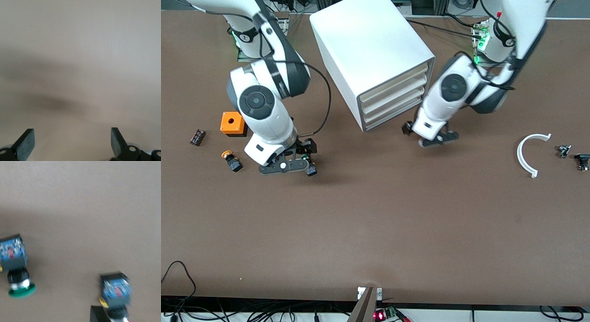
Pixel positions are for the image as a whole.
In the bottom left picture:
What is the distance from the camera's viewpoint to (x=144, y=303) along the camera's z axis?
402mm

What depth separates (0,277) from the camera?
0.34 m

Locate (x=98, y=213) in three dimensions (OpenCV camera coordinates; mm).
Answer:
(25, -39, 352)

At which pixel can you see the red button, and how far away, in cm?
(116, 301), 35.8 cm

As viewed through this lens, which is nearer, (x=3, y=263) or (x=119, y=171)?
(x=3, y=263)

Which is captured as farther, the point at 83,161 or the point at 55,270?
the point at 55,270

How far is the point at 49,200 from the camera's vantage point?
1.086 feet

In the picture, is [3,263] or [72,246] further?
[72,246]

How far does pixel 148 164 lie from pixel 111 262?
0.15m

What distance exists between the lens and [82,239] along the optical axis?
355 millimetres

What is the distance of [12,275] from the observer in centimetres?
31.8

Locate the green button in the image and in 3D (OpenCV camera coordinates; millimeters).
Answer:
[14,266], at (-86, 32, 314)

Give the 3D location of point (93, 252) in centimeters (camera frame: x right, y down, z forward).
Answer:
(1.8, 1.6, 36.4)

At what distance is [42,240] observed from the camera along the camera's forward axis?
342 mm

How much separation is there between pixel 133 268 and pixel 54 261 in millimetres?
117

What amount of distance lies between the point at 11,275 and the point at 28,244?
1.94 inches

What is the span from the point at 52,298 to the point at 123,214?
15.8 cm

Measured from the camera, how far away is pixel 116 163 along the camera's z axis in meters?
0.34

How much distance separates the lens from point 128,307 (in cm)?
39.7
